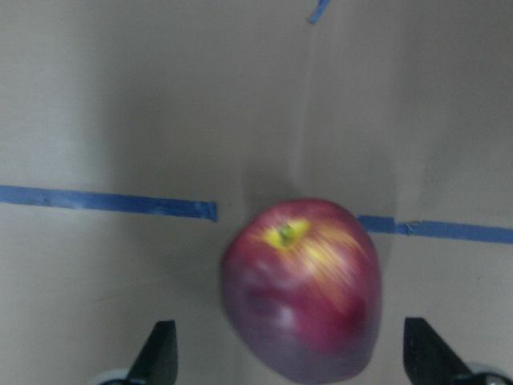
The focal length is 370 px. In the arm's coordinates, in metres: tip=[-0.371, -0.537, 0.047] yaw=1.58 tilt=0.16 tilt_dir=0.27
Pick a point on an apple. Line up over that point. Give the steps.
Apple: pixel (301, 276)
Spot straight below the gripper: (287, 326)
Offset right in the image ≈ 0.006 m
Offset up in the image ≈ 0.024 m
Image right, in the arm's axes = (cos(yaw), sin(yaw)) = (cos(1.58), sin(1.58)) = (-0.009, 1.000)
Image up, in the arm's axes = (-sin(yaw), cos(yaw)) = (-1.000, -0.009)
Move = offset right × image right + offset up × image up = 0.006 × (-0.009, 1.000) + 0.024 × (-1.000, -0.009) = (-0.024, 0.006) m
Goal = tip + move = (-0.371, -0.537) + (-0.024, 0.006) = (-0.395, -0.531) m
Distance to move = √((-0.024)² + 0.006²) = 0.025 m
Lined up before the move (within 0.02 m)? 0.025 ≥ 0.02, so no
